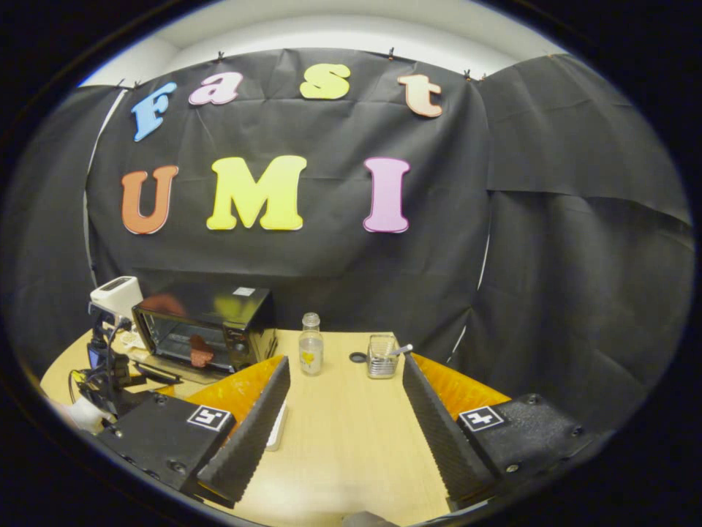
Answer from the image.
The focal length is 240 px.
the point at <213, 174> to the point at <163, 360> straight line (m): 0.73
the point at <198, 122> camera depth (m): 0.61
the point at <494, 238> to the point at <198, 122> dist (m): 1.33
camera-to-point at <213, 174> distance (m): 0.69
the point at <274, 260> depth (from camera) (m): 0.78
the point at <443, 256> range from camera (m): 0.86
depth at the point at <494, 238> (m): 0.83
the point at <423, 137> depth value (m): 0.75
